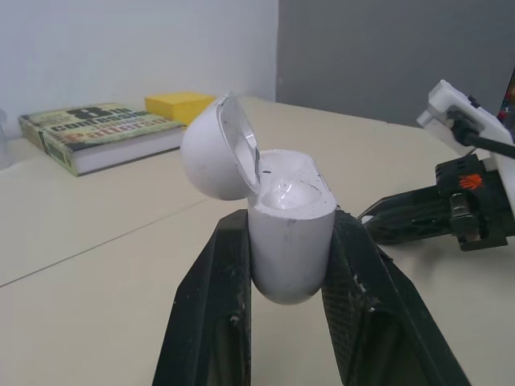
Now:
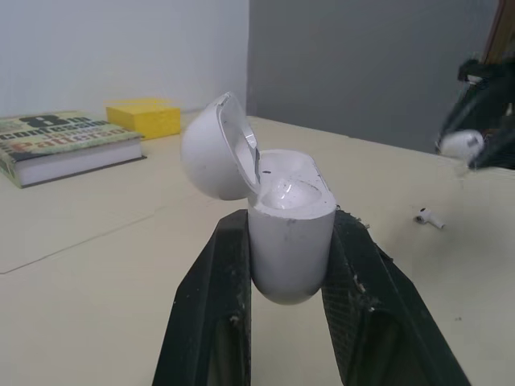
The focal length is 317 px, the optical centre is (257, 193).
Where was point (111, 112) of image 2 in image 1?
[150, 103]
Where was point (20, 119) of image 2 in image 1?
[67, 111]
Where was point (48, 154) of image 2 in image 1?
[100, 144]
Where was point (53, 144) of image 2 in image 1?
[102, 134]
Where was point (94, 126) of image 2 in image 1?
[136, 117]
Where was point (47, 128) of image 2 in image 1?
[94, 119]
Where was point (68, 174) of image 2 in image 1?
[117, 163]
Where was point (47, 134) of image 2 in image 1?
[95, 125]
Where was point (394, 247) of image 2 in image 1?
hidden
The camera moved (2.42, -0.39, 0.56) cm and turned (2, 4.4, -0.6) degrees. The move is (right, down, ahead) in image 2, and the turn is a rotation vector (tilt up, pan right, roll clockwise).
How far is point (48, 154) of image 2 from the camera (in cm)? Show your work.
Match in image 1: (100, 144)
Lens distortion: small
With the camera's turn undone = (100, 144) rotated by (-2, -4.4, 0.6) degrees = (70, 152)
Shift in x = 70 - 48 = 22 px
Pixels from centre = 70 - 257 = -187 px
Depth = (focal length * move right - pixels from centre * move ahead) / shift = (317 * 2.42 - (-187) * 0.56) / 22 = (767.14 - (-104.72)) / 22 = 871.86 / 22 = 39.6 cm
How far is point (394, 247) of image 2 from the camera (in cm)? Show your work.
Match in image 1: hidden, so can't triangulate
Estimated depth ~ 28.8 cm
